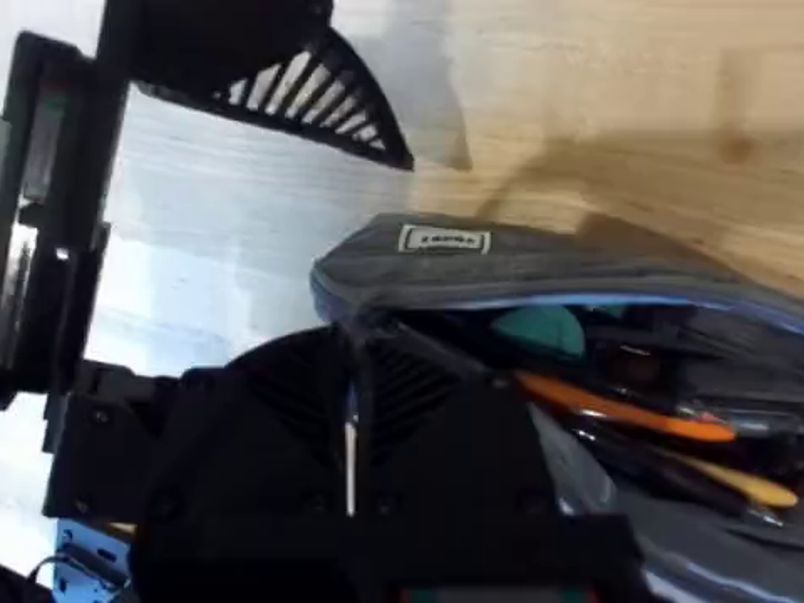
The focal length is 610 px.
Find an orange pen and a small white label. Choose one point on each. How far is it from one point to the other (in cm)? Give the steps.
Orange pen: at (563, 394), depth ≈ 23.0 cm
Small white label: at (422, 237), depth ≈ 23.9 cm
Gap across the image ≈ 7.9 cm
Depth gap = 23.9 - 23.0 = 0.9 cm
Straight-line distance = sqrt(gap across the image^2 + depth gap^2) = sqrt(7.9^2 + 0.9^2) = 8.0 cm
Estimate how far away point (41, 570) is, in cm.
42.9
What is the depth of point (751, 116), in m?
0.257
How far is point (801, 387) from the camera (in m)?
0.229
